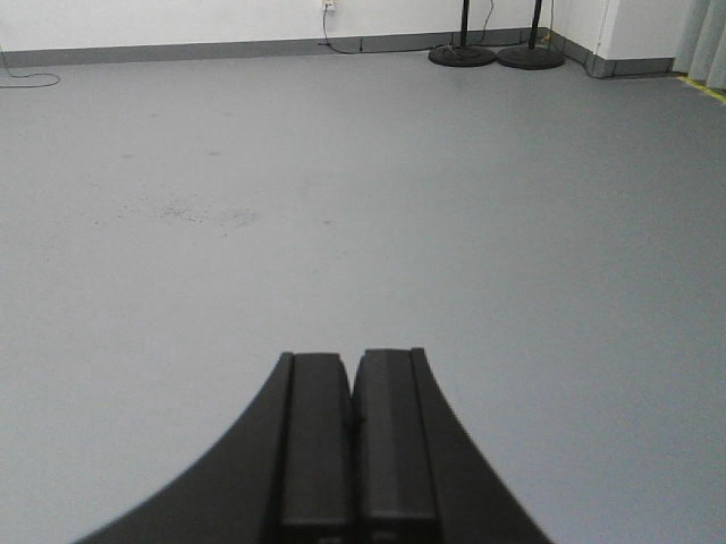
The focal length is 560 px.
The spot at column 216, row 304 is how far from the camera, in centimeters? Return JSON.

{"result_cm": 149.4}

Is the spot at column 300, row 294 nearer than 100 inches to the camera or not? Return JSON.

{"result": true}

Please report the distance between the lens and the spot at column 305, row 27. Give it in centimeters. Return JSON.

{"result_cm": 334.9}

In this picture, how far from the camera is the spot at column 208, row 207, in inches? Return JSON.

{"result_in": 75.7}

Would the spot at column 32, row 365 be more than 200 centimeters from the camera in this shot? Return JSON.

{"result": false}

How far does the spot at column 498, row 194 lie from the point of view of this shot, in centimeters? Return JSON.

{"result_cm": 195.8}

